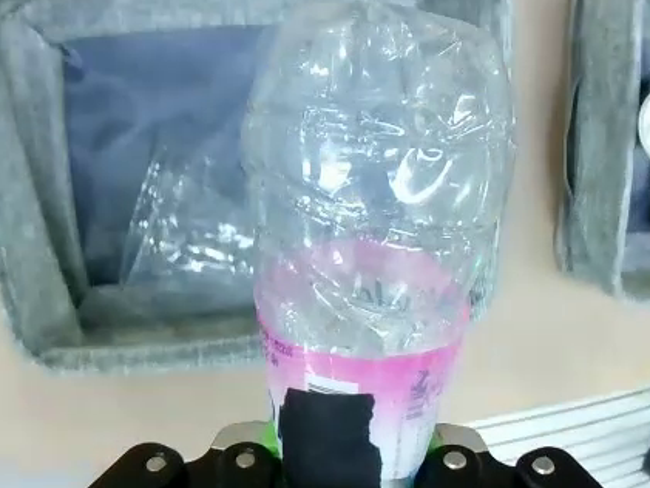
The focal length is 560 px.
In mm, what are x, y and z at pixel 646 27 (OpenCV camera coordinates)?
(246, -167, 359)

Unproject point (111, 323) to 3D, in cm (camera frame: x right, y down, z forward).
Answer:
(-14.0, 5.2, 34.9)

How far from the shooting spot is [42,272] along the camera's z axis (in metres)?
0.297

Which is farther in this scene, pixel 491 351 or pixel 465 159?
pixel 491 351

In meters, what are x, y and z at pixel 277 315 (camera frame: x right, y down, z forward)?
(-0.008, 0.013, 0.097)

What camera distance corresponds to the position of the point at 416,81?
3.27 inches

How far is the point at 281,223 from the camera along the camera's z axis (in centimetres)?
9.1

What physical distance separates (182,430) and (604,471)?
0.616 m

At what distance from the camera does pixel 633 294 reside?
347 millimetres

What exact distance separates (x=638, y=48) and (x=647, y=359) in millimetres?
305

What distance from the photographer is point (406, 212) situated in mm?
85

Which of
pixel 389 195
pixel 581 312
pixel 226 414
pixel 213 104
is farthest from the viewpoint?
pixel 581 312

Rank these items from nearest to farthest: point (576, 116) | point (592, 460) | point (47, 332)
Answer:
point (47, 332) < point (576, 116) < point (592, 460)

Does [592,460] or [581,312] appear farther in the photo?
[592,460]

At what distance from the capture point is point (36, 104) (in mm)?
297

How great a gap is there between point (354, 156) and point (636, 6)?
11.68 inches

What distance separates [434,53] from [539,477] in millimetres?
82

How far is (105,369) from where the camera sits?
0.298m

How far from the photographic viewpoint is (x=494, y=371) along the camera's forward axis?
1.397 ft

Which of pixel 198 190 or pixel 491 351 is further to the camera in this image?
pixel 491 351

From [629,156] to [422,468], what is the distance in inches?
10.80

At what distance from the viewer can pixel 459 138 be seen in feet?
0.275

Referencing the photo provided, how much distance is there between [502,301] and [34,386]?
0.356 m
